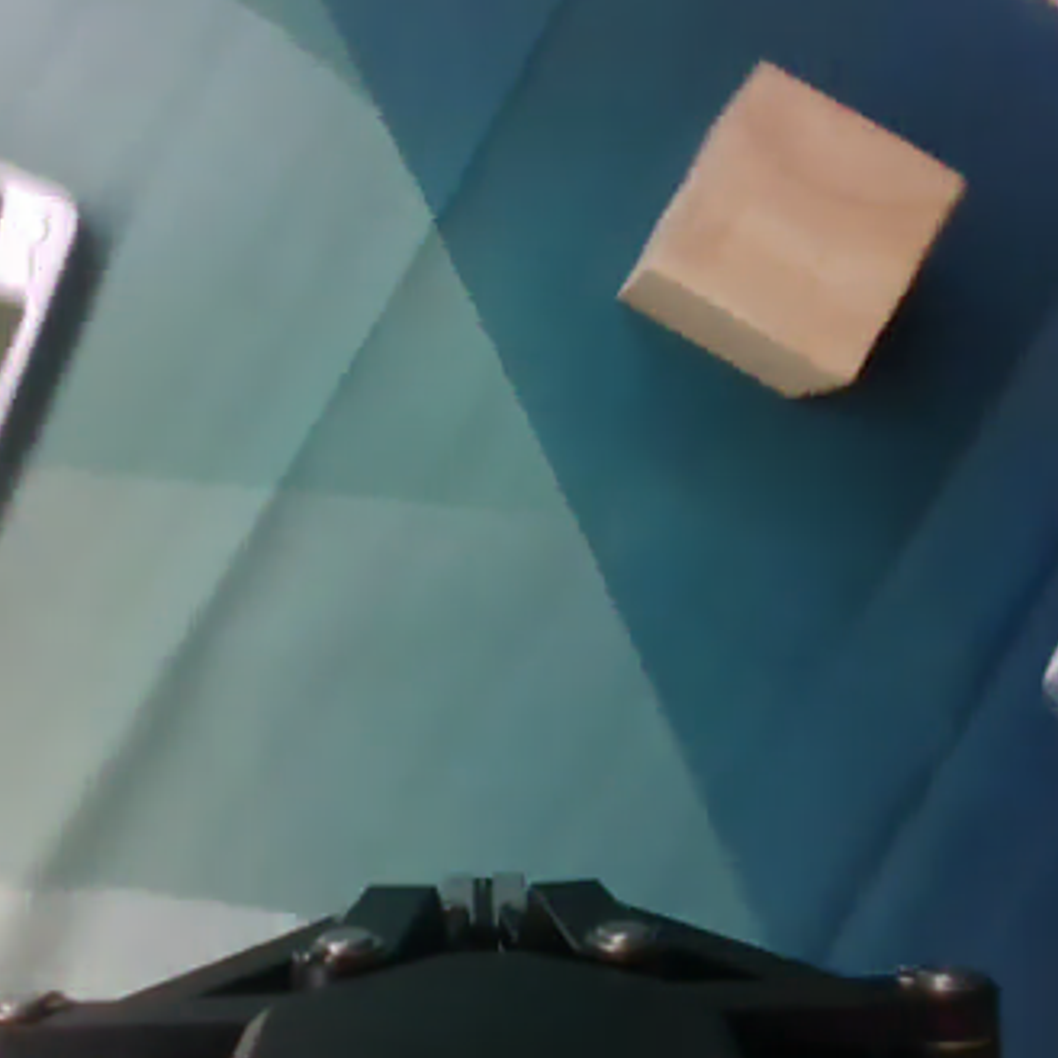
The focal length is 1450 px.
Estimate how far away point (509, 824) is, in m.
0.415
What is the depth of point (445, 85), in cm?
41.4
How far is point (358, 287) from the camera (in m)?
0.413
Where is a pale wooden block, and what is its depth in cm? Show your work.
Pixel: (811, 204)
Endpoints: (687, 177), (899, 299)
Span in the image = sqrt((899 - 687)**2 + (299 - 177)**2) = 245 px
True span ~ 6.1 cm
Depth = focal length * true span / span in the image = 1450 * 6.1 / 245 = 36.1 cm
